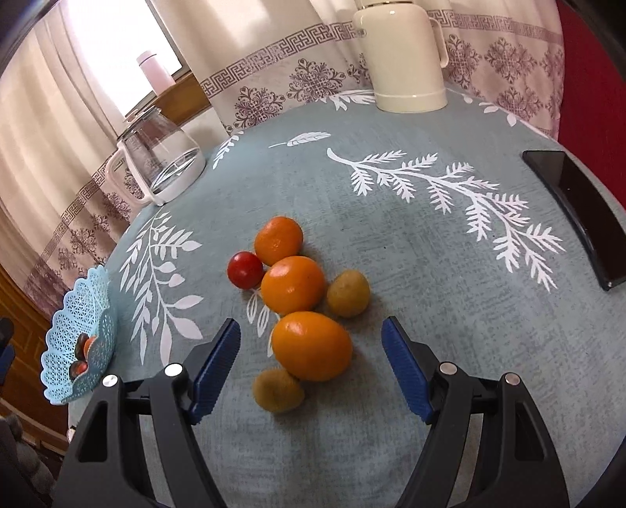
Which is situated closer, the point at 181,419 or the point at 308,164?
the point at 181,419

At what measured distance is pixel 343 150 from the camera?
269 mm

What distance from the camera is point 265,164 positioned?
1.058 feet

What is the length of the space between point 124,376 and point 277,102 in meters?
0.618

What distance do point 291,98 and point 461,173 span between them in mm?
484

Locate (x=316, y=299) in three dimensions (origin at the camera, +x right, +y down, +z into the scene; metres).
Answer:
(0.003, 0.026, 0.147)

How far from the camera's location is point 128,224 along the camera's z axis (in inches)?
26.94

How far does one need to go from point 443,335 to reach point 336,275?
0.083 m

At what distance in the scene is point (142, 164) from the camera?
370 millimetres

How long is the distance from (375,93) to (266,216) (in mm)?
289

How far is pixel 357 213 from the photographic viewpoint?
0.197m

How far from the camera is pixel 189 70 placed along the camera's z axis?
47.9cm

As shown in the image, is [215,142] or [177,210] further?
[215,142]

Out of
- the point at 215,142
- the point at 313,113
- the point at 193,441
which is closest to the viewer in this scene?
the point at 193,441

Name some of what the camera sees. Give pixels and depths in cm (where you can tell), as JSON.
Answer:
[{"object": "red tomato", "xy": [245, 270], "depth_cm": 17.9}, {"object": "basket", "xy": [64, 340]}, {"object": "black phone", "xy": [575, 211]}, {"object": "cream thermos", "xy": [403, 51]}]

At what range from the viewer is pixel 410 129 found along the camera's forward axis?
25.7 centimetres

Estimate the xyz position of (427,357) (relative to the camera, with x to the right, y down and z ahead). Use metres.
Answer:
(0.044, 0.038, 0.078)

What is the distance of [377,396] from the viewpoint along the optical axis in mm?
108
